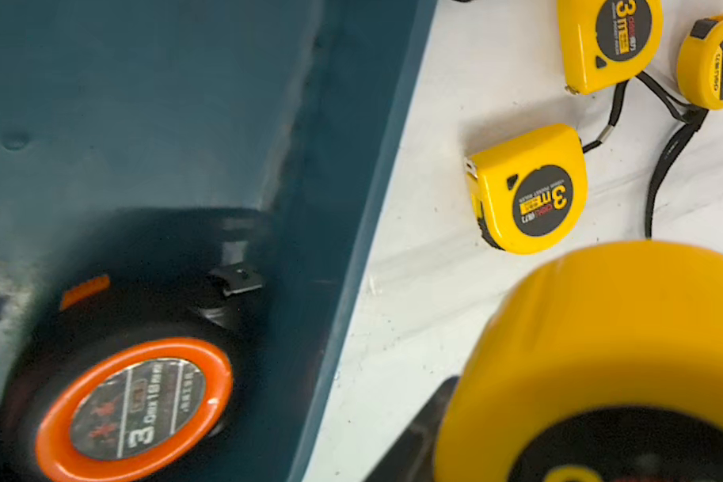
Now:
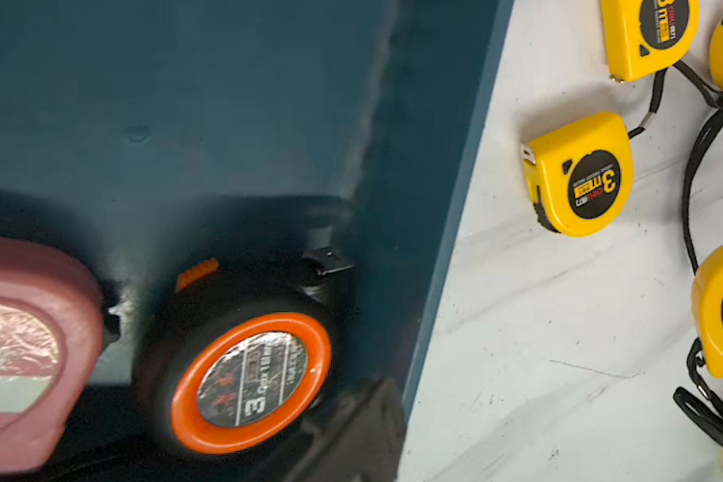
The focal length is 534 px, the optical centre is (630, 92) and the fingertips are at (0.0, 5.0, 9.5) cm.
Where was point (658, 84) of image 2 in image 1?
[618, 96]
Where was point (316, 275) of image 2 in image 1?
[221, 295]
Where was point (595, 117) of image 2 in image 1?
[547, 130]
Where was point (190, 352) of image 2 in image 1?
[61, 380]
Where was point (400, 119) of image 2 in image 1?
[322, 131]
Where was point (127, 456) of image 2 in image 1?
out of view
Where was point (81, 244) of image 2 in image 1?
out of view
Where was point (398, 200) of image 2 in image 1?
[314, 219]
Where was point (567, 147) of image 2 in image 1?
[513, 162]
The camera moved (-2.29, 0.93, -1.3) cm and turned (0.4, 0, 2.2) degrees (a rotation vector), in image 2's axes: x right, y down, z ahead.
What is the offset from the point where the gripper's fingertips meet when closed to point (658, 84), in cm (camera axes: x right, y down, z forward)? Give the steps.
In image 1: (618, 96)
Lens distortion: small
Corrected for the turn = (618, 96) rotated by (-0.4, 0, -2.2) degrees = (618, 100)
Parallax in x = 618 - 658 = -40 px
Pixels from centre = 618 - 630 = -12 px
Depth = (focal length * move right - pixels from centre * move ahead) / parallax = (534 * (-2.29) - (-12) * (-1.3)) / (-40) = (-1222.86 - 15.6) / (-40) = -1238.46 / (-40) = 31.0 cm
Right of the camera = (x - centre x) * depth / focal length = (658 - 630) * 31.0 / 534 = 1.6 cm
Down from the camera = (y - centre y) * depth / focal length = (84 - 92) * 31.0 / 534 = -0.5 cm
Offset = (right, down, depth) - fingertips = (1.6, -0.5, 31.0) - (0.0, 5.0, 9.5) = (1.6, -5.5, 21.5) cm
Would the fingertips close on that exact spot? no
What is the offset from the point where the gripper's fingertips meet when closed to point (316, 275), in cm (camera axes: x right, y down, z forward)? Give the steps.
In image 1: (221, 295)
Lens distortion: small
Corrected for the turn = (221, 295) rotated by (-0.4, 0, -2.2) degrees = (228, 315)
Parallax in x = 228 - 316 = -88 px
Pixels from centre = 228 - 630 = -402 px
Depth = (focal length * move right - pixels from centre * move ahead) / parallax = (534 * (-2.29) - (-402) * (-1.3)) / (-88) = (-1222.86 - 522.6) / (-88) = -1745.46 / (-88) = 19.8 cm
Right of the camera ~ -11.7 cm
Down from the camera ~ 6.4 cm
Offset = (right, down, depth) - fingertips = (-11.7, 6.4, 19.8) - (0.0, 5.0, 9.5) = (-11.7, 1.4, 10.3) cm
Would the fingertips close on that exact spot? no
